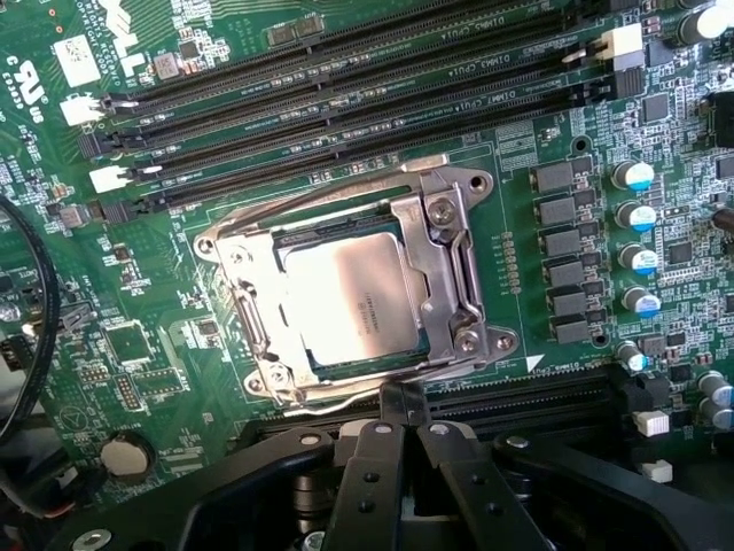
how far away is pixel (531, 247) from the camera in this shot
Give it in m.
Close to 0.146 metres.
Could you estimate how far pixel (115, 36) is from the camera? Give it in m.
Looks like 0.138 metres.
Estimate the camera's range to pixel (135, 254). Give it in m.
Looks like 0.162 metres.
Range to pixel (444, 66)? Give it in m.
Depth: 0.131 metres.
